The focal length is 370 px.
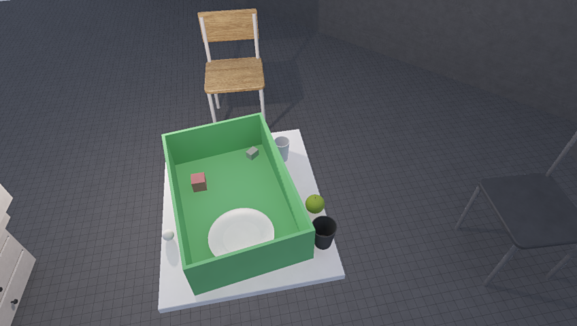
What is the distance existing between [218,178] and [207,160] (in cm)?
11.4

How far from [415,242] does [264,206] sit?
1.32 m

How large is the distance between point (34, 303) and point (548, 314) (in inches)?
111.26

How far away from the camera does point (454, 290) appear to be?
83.23 inches

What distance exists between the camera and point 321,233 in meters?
1.31

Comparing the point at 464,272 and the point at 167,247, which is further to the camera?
the point at 464,272

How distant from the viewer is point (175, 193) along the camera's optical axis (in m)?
1.28

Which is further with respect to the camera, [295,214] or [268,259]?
[295,214]

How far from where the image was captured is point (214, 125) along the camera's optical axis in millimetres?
1482

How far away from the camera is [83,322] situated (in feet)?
6.63

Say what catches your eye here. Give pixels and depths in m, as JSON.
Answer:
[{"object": "plate", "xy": [239, 231], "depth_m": 1.328}, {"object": "block", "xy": [252, 153], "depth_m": 1.554}, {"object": "cup", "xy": [324, 229], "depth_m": 1.298}]

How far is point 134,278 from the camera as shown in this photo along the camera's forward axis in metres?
2.19

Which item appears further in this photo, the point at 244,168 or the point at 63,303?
the point at 63,303

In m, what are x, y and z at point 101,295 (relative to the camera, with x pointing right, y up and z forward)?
(-1.060, -0.755, 2.124)

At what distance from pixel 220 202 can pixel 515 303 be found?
174.9 cm

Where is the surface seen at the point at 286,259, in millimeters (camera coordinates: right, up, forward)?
(-5, -309, 1202)

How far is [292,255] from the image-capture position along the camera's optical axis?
1198 millimetres

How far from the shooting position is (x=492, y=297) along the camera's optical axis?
2.08m
